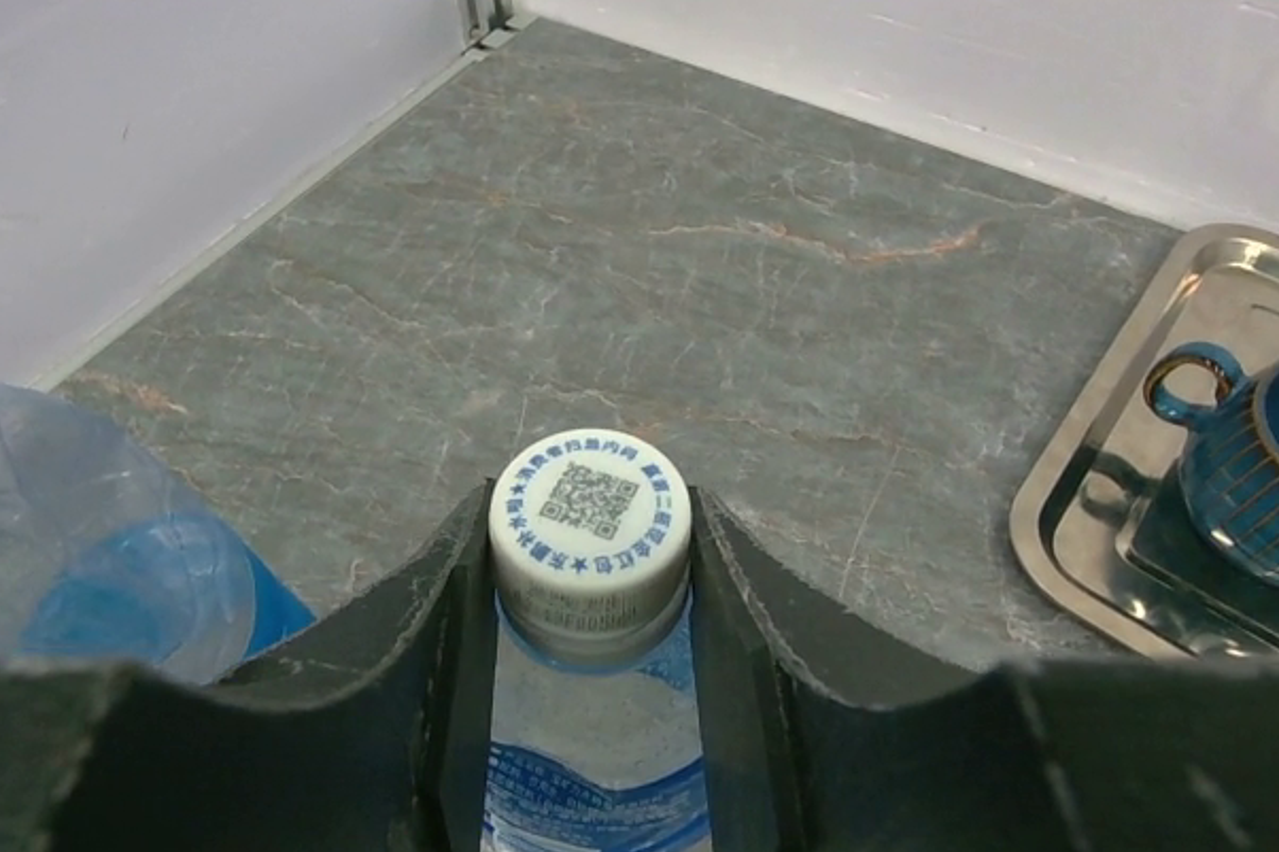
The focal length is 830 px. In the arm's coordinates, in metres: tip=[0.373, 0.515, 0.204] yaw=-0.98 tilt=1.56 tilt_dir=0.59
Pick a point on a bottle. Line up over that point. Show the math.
Bottle: at (75, 551)
Where the gripper would land: (597, 510)
Offset right in the image ≈ -0.107 m
Offset up in the image ≈ 0.003 m
Image right, in the arm's axes = (cos(yaw), sin(yaw)) = (cos(-0.98), sin(-0.98)) = (0.557, -0.830)
Image up, in the arm's axes = (-sin(yaw), cos(yaw)) = (0.830, 0.557)
Move = offset right × image right + offset up × image up = -0.107 × (0.557, -0.830) + 0.003 × (0.830, 0.557) = (-0.057, 0.090) m
New position = tip + move = (0.373, 0.515) + (-0.057, 0.090) = (0.316, 0.605) m
Length of the move = √((-0.057)² + 0.090²) = 0.107 m
Already lined up (within 0.02 m)? 0.107 ≥ 0.02, so no
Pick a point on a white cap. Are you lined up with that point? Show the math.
White cap: at (591, 510)
Where the gripper would land: (597, 510)
Offset right in the image ≈ 0.000 m
Offset up in the image ≈ -0.016 m
Image right, in the arm's axes = (cos(yaw), sin(yaw)) = (cos(-0.98), sin(-0.98)) = (0.557, -0.830)
Image up, in the arm's axes = (-sin(yaw), cos(yaw)) = (0.830, 0.557)
Move = offset right × image right + offset up × image up = 0.000 × (0.557, -0.830) + (-0.016) × (0.830, 0.557) = (-0.013, -0.009) m
New position = tip + move = (0.373, 0.515) + (-0.013, -0.009) = (0.360, 0.506) m
Length of the move = √((-0.013)² + (-0.009)²) = 0.016 m
Lined up (within 0.02 m)? 0.016 < 0.02, so yes
